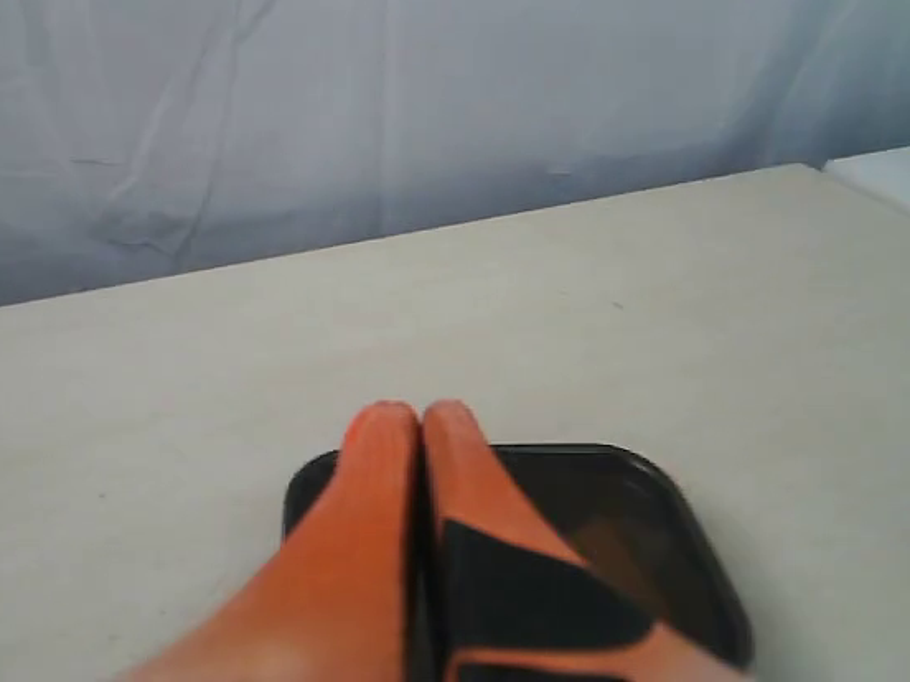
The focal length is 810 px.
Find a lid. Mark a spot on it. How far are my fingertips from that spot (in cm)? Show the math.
Where the fingertips would meet: pixel (421, 465), depth ≈ 12.0 cm
Lid: pixel (658, 526), depth ≈ 47.1 cm
Ahead = object depth − fingertip depth = 47.1 − 12.0 = 35.1 cm
Right of the fingertips ≈ 14.1 cm
Down from the fingertips ≈ 12.8 cm
Total distance = √(ahead² + right² + down²) = √(35.1² + 14.1² + 12.8²) = 39.9 cm
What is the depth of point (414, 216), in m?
0.89
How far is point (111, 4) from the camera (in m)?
0.64
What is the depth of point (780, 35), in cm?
98.2
